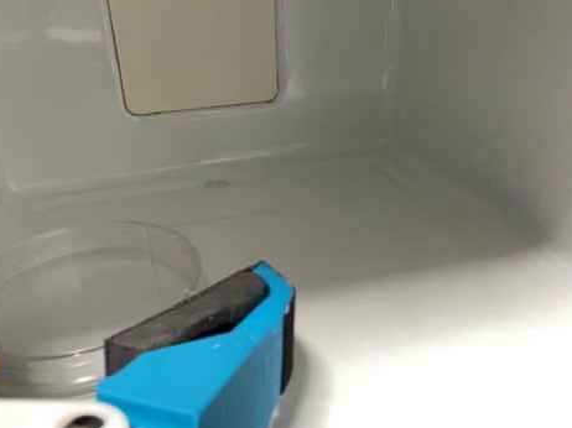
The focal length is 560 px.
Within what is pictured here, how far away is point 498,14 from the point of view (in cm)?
26.8

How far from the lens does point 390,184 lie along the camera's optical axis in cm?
30.4

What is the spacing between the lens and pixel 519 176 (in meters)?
0.27

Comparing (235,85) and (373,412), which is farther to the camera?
(235,85)

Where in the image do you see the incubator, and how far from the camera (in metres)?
[405,264], 0.235 metres

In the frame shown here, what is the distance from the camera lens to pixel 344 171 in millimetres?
321

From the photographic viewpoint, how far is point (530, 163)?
258 millimetres

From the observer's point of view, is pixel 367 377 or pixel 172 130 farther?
pixel 172 130

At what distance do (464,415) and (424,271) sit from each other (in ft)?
0.25

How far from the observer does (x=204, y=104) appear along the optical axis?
319 mm

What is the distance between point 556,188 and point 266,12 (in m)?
0.17

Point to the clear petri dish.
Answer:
(86, 278)

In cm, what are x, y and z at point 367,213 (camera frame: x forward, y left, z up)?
(27.6, -4.0, 0.0)

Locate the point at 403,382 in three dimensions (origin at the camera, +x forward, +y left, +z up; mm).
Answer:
(175, -37, -53)

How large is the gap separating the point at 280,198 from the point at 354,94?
0.09 meters

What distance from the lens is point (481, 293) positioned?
0.22 m

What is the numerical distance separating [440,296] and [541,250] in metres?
0.06

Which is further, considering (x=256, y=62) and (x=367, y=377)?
(x=256, y=62)

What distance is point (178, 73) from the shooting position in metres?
0.31
